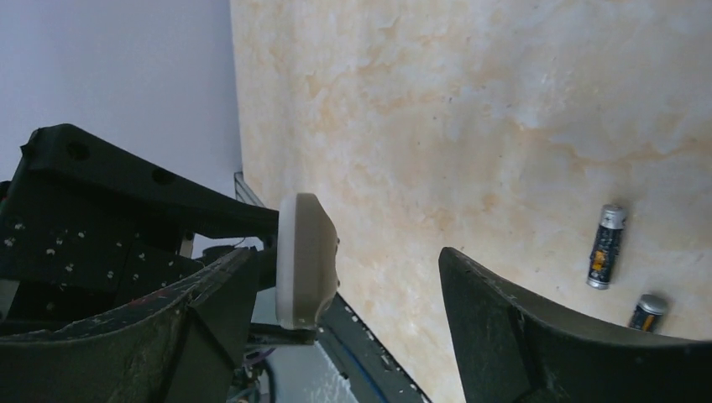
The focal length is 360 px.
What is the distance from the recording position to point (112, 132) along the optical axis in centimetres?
65.6

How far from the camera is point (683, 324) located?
0.16 metres

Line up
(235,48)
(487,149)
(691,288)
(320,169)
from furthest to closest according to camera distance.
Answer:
(235,48), (320,169), (487,149), (691,288)

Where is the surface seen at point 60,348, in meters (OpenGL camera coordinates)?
(-0.041, -0.020, -0.050)

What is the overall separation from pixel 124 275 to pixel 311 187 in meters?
0.32

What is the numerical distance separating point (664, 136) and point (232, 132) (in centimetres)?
74.6

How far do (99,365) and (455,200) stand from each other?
234 millimetres

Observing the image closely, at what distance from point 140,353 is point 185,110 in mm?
733

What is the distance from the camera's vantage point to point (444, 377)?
30.9cm

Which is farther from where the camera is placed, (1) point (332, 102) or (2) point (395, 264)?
(1) point (332, 102)

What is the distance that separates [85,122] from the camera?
62.9 cm

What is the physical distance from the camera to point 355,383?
1.502ft

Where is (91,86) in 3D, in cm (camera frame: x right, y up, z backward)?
(-45.2, 20.2, -61.4)

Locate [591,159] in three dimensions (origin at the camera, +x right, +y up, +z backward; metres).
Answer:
(0.116, 0.022, -0.177)

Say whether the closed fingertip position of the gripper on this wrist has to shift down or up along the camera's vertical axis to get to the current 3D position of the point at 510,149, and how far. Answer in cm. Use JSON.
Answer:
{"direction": "up", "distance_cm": 5.3}

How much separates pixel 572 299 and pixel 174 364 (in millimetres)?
200

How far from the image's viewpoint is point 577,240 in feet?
0.63

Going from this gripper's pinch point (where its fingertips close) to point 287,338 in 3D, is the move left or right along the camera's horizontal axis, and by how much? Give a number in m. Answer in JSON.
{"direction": "left", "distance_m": 0.027}

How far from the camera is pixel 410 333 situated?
34.1 cm

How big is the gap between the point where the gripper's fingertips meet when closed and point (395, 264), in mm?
200

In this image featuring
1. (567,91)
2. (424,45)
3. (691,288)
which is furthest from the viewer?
(424,45)

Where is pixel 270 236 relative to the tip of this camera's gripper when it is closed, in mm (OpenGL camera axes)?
(-39, 4, -34)

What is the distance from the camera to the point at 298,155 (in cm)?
48.8

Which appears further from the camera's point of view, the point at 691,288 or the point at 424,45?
the point at 424,45

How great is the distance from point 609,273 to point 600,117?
75 mm

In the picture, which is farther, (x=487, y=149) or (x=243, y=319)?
(x=487, y=149)

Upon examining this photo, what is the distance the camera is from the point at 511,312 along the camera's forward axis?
0.274 feet
